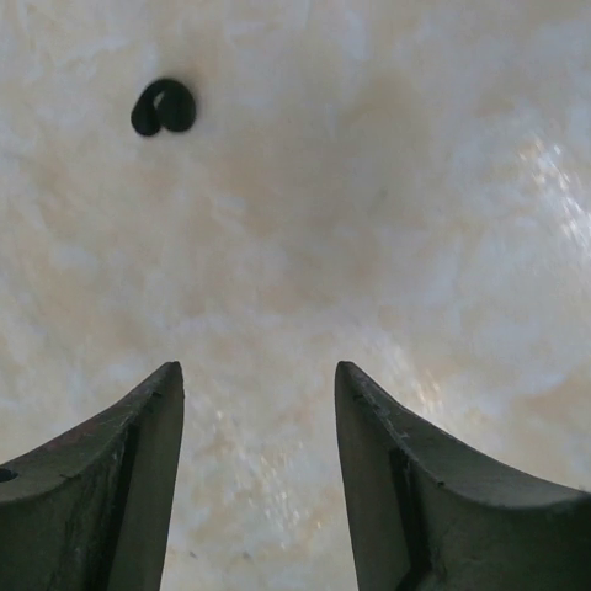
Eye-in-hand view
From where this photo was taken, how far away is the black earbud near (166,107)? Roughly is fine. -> 21 centimeters.
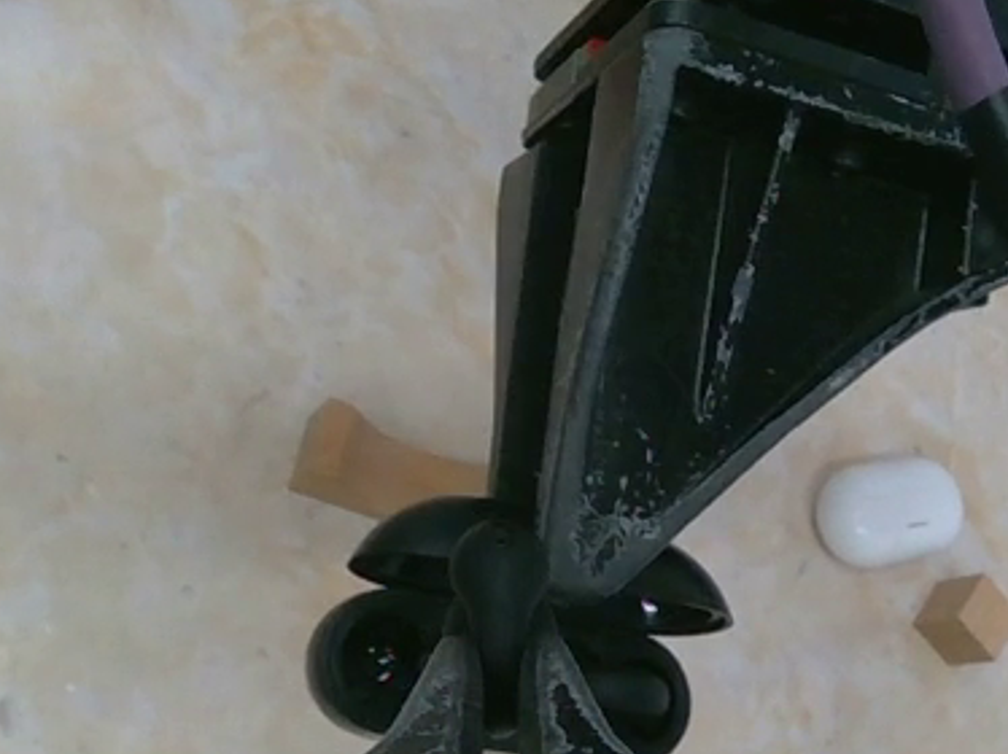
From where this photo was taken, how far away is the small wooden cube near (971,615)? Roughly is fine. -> 45 centimeters.
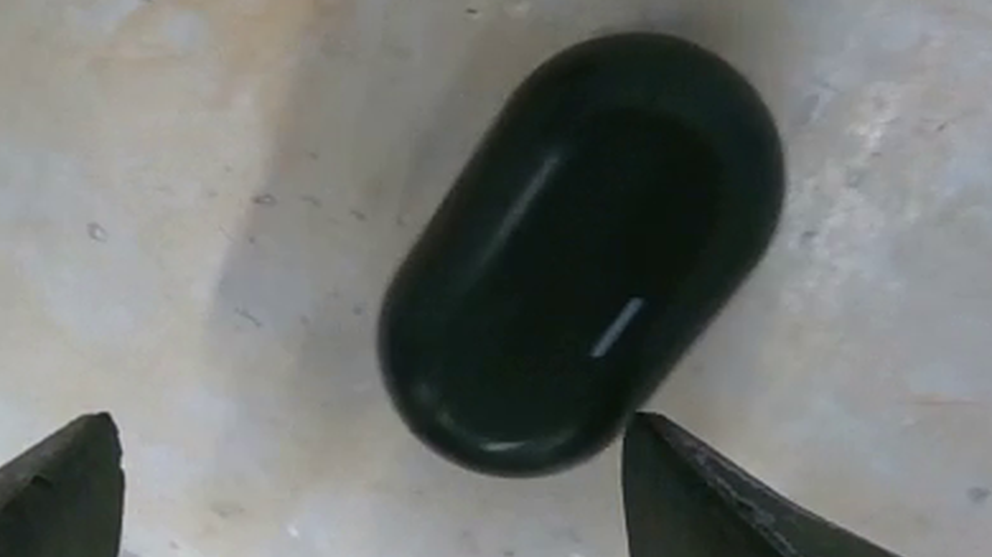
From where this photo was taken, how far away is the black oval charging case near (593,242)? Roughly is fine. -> 14 centimeters.
